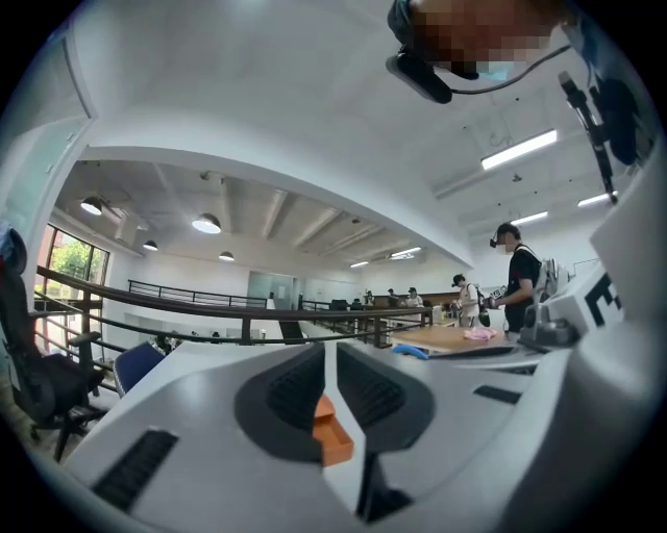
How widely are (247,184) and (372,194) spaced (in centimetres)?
322.8

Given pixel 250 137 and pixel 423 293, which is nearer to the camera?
pixel 250 137

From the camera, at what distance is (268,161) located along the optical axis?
1243mm

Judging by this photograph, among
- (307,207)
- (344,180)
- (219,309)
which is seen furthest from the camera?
(307,207)

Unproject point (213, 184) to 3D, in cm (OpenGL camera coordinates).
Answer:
(-300.6, 206.0, -312.4)

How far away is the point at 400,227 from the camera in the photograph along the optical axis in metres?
2.200

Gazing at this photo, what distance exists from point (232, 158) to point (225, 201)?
11.422 feet

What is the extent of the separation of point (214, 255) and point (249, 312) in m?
5.931

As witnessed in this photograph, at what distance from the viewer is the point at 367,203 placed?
1.813 meters

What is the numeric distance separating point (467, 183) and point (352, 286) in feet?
17.237

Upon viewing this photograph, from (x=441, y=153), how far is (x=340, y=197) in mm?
2553

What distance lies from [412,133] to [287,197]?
328.5 centimetres

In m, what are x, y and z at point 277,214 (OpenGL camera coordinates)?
(-1.785, 1.678, -4.821)

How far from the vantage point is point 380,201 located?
77.73 inches

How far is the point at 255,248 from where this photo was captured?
6.119 metres

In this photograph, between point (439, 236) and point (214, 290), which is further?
point (214, 290)

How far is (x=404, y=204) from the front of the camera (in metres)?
2.313

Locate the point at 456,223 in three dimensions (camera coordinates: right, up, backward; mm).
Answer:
(3720, 1290, -3886)

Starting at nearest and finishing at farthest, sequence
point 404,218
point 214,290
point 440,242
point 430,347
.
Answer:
point 430,347 < point 404,218 < point 440,242 < point 214,290

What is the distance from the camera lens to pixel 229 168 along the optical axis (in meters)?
1.148

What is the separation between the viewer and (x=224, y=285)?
218.39 inches

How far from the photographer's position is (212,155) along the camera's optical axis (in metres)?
0.978

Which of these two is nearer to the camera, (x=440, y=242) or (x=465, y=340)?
(x=465, y=340)
